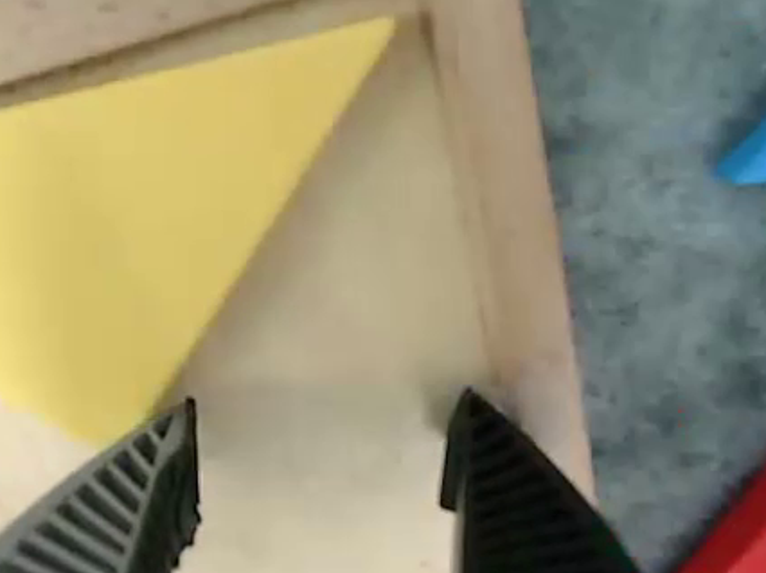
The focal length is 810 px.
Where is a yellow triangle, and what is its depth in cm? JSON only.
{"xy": [49, 246], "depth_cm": 10.3}
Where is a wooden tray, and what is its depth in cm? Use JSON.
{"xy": [405, 282], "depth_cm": 11.8}
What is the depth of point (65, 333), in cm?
10.7
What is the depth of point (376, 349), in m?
0.121
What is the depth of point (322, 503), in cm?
12.9
